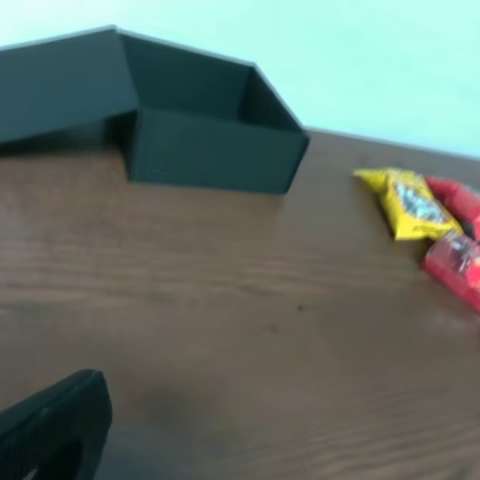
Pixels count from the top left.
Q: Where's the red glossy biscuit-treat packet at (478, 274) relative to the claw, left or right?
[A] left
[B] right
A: B
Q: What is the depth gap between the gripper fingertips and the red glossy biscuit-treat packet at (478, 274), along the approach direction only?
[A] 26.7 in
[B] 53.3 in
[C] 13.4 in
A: C
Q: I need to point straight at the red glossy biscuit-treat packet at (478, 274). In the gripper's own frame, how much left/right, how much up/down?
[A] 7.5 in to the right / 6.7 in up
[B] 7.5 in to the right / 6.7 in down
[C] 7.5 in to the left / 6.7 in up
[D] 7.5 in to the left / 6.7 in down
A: B
